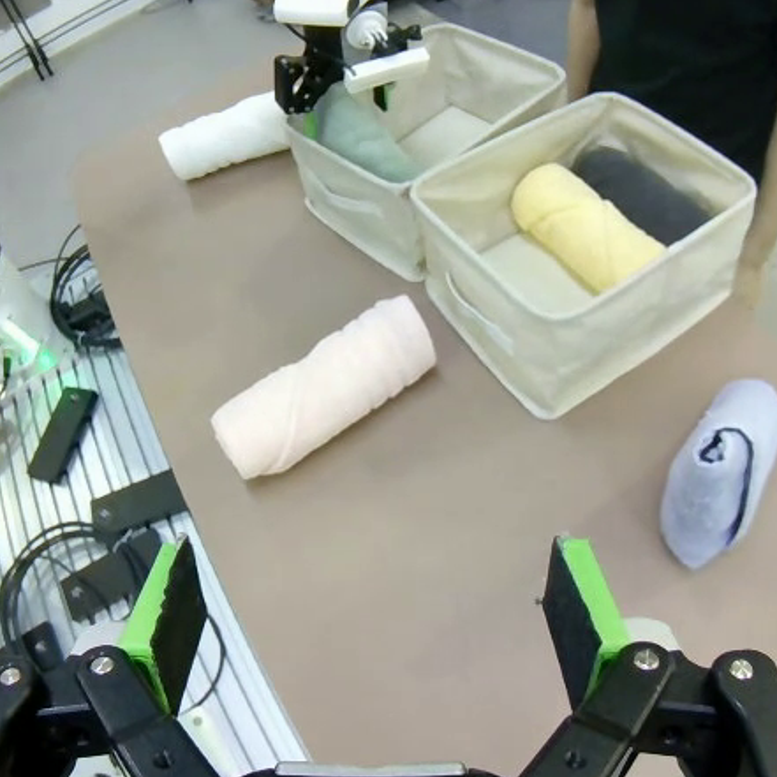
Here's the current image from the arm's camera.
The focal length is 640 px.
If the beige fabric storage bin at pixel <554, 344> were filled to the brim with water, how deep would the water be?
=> 139 mm.
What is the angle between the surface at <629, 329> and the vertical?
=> 2 deg.
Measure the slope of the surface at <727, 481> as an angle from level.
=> 80 deg.
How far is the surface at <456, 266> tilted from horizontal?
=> 89 deg.
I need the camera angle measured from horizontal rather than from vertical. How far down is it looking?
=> 58 deg.
